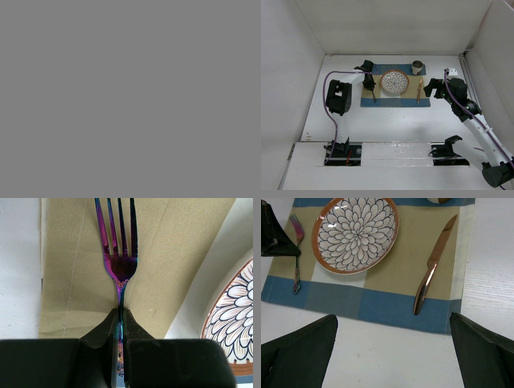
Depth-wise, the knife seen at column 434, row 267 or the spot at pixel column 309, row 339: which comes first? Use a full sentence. Of the spot at pixel column 309, row 339 and the knife seen at column 434, row 267, the one nearer the lens is the spot at pixel column 309, row 339.
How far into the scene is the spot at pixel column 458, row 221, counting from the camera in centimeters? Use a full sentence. From the lens, the spot at pixel column 458, row 221 is about 38.3 centimeters away.
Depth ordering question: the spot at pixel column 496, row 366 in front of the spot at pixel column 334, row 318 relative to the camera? Yes.
